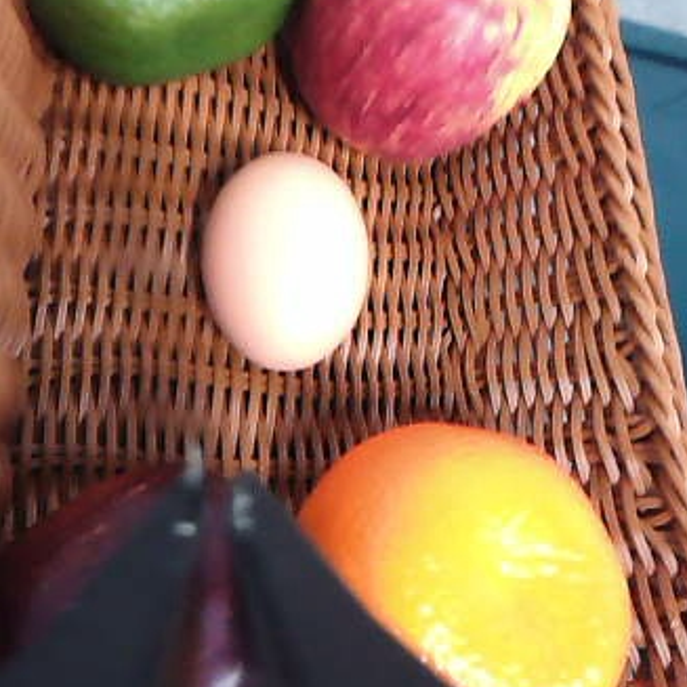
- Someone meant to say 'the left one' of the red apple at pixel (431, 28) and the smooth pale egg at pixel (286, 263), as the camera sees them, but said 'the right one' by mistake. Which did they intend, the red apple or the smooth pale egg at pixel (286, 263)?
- The smooth pale egg.
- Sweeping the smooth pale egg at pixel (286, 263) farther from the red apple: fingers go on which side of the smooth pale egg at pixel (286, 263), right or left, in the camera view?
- Right.
